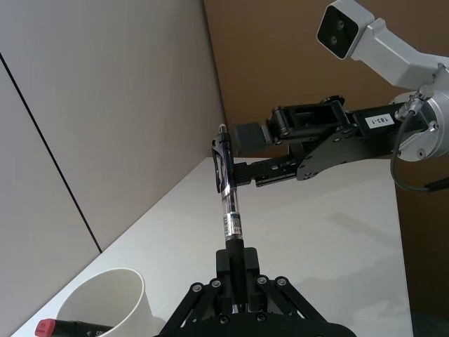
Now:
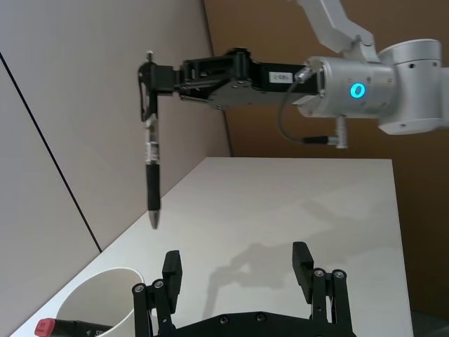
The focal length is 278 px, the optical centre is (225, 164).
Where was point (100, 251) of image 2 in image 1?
[100, 252]
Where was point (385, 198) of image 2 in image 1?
[385, 198]
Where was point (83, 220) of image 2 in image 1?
[83, 220]
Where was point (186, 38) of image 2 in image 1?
[185, 39]
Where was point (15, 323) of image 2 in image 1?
[14, 324]
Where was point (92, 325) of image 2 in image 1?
[92, 325]
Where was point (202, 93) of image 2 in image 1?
moved
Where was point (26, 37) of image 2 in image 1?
[26, 37]
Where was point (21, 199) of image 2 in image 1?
[21, 199]
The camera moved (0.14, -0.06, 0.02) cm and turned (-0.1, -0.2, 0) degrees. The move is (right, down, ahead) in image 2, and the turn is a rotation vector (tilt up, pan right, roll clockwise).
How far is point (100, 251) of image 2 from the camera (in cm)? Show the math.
Same point in image 1: (100, 252)
Lens distortion: small
Corrected for the turn = (100, 252) rotated by (0.1, 0.2, 0) degrees = (101, 251)
Disparity in x = 101 − 100 = 1 px, too small to triangulate
Depth by eye ≈ 53.7 cm
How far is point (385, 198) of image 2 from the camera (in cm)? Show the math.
Same point in image 1: (385, 198)
Lens distortion: small
Corrected for the turn = (385, 198) rotated by (0.1, 0.2, 0) degrees = (386, 198)
Disparity in x = 386 − 385 = 1 px, too small to triangulate
Depth by eye ≈ 54.8 cm
